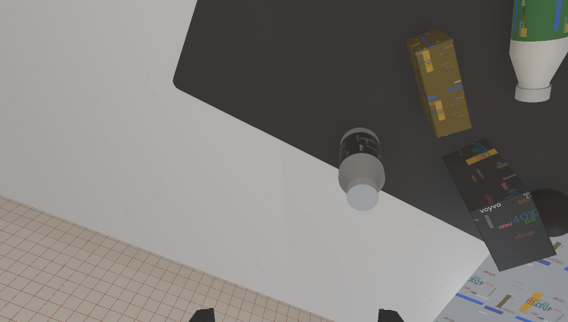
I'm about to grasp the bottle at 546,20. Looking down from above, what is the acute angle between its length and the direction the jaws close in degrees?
82
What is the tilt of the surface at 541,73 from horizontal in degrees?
21
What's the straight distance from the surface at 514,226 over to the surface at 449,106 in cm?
12.7
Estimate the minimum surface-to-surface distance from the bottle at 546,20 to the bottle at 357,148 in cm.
14.6
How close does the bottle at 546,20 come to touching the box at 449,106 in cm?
5.5
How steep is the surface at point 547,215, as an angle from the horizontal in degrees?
37
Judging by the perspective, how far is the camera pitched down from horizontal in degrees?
62
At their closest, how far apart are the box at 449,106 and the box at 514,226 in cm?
5.4
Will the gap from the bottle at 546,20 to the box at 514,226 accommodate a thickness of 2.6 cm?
yes
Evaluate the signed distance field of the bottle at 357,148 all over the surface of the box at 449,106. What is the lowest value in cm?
6.0
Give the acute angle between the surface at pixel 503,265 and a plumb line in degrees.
90
